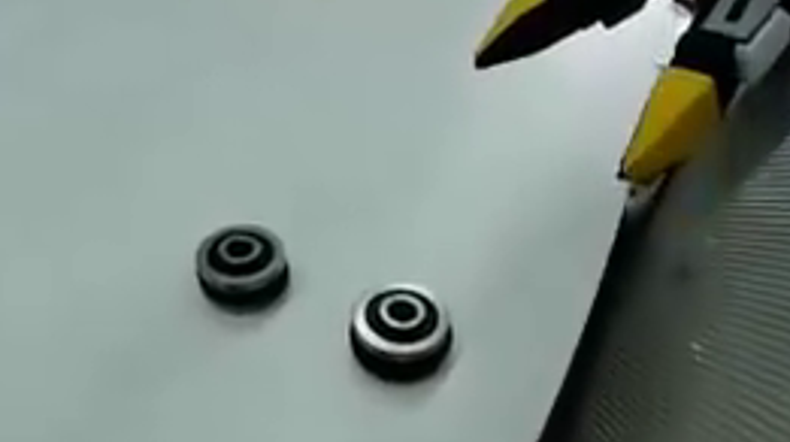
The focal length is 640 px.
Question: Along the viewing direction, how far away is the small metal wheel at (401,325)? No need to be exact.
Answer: about 10 inches

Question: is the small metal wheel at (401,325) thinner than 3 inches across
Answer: yes

